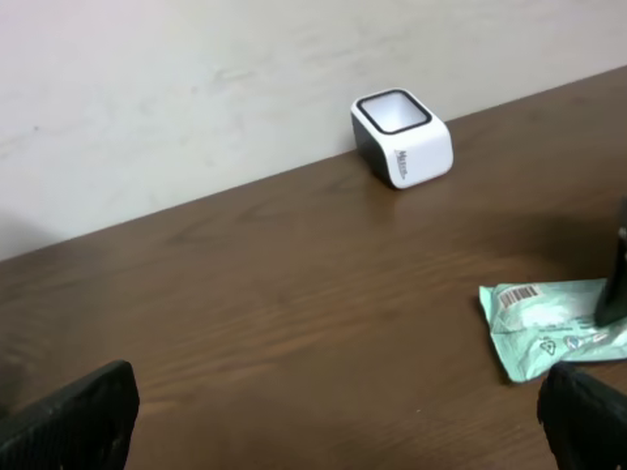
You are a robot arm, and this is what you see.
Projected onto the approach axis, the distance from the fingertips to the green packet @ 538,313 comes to 169 mm.
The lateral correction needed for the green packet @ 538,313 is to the right.
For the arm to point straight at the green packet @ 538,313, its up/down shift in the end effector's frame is 105 mm down.
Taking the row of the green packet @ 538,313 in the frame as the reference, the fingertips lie below it.
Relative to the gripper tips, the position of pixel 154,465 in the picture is lower.
